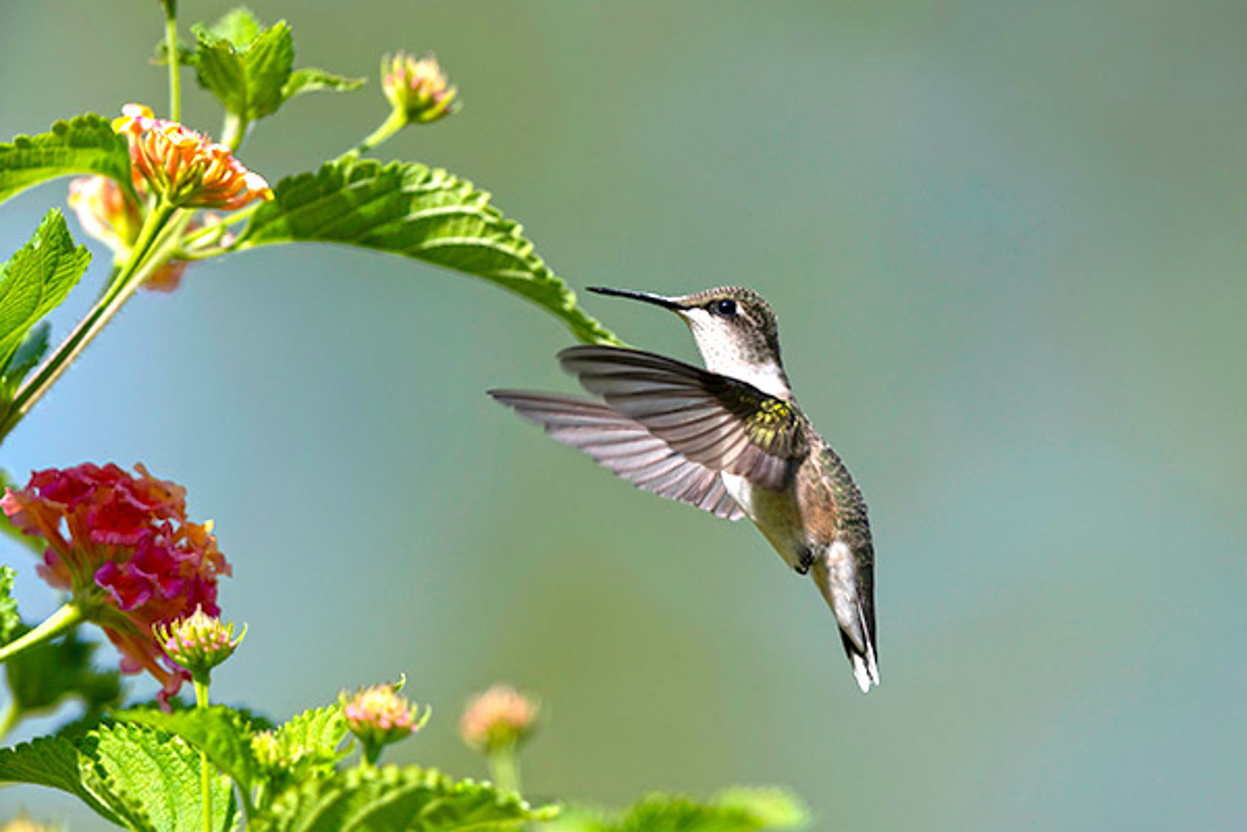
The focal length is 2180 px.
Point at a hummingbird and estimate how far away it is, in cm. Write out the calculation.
Position in the image: (726, 446)
Edges: (593, 288), (871, 579)
Span in the image = sqrt((871 - 593)^2 + (579 - 288)^2) = 402 px
Real span ≈ 6.9 cm
Distance from the camera = focal length * real span / span in the image = 2180 * 6.9 / 402 = 37.4 cm
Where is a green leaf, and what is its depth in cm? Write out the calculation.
Position in the image: (416, 229)
Edges: (279, 184), (616, 338)
Span in the image = sqrt((616 - 279)^2 + (338 - 184)^2) = 371 px
Real span ≈ 5.2 cm
Distance from the camera = focal length * real span / span in the image = 2180 * 5.2 / 371 = 30.6 cm
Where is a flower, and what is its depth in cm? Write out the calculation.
Position in the image: (186, 163)
Edges: (113, 123), (271, 198)
Span in the image = sqrt((271 - 113)^2 + (198 - 123)^2) = 175 px
Real span ≈ 2.3 cm
Distance from the camera = focal length * real span / span in the image = 2180 * 2.3 / 175 = 28.7 cm
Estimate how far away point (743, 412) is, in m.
0.365
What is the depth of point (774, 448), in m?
0.370
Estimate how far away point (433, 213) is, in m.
0.304
